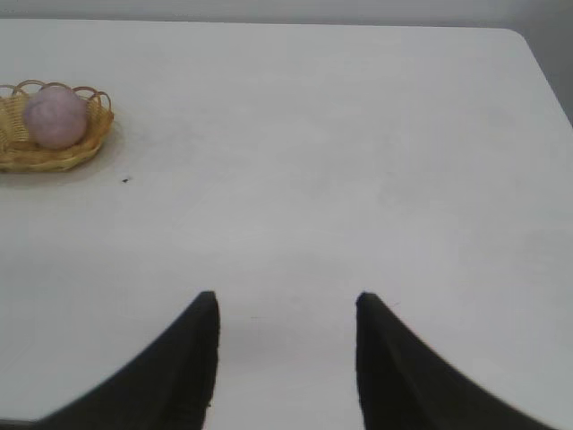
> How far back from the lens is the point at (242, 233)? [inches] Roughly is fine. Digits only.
16
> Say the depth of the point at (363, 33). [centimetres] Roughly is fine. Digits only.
63
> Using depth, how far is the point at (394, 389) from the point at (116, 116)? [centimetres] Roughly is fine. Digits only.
50
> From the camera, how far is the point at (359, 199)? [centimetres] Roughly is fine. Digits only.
43
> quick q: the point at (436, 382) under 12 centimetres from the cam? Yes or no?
Yes
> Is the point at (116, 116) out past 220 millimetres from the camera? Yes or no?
Yes
